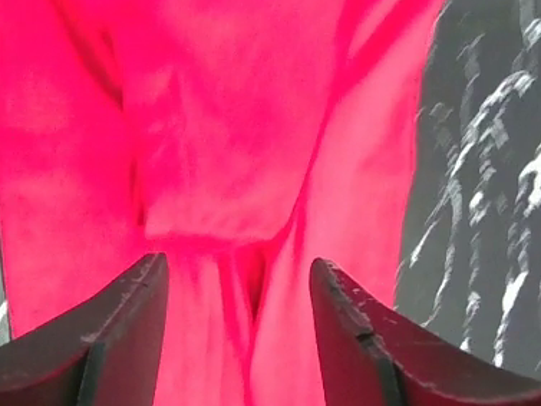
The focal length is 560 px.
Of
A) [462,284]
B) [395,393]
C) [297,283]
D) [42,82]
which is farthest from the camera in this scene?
[462,284]

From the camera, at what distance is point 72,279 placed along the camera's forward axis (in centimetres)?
25.2

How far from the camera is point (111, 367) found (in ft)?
0.284

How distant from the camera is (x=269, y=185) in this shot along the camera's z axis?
10.76 inches

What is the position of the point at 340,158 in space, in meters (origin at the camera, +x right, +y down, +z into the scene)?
(0.037, -0.024, 0.301)

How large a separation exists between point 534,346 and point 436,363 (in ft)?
1.306

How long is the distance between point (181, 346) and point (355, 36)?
18.3 centimetres

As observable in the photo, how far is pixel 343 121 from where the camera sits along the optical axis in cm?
29.8

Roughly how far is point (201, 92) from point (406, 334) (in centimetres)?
17.8

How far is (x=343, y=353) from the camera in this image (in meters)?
0.110

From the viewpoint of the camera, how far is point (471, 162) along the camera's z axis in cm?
35.7

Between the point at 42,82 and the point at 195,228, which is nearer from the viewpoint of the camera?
the point at 42,82

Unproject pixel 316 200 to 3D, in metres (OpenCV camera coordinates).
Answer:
(0.024, -0.002, 0.297)

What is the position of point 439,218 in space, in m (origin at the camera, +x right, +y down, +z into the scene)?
(0.106, 0.010, 0.355)

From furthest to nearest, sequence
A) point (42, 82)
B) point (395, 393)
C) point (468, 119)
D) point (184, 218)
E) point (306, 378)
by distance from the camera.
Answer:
1. point (468, 119)
2. point (306, 378)
3. point (184, 218)
4. point (42, 82)
5. point (395, 393)

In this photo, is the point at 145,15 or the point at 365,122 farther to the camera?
the point at 365,122

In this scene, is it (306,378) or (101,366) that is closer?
(101,366)

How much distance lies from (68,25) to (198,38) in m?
0.055

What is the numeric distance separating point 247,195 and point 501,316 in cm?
23.6

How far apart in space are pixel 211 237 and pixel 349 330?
0.564ft

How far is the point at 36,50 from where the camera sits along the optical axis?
226mm

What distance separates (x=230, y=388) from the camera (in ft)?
0.992

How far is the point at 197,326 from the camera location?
0.932 ft
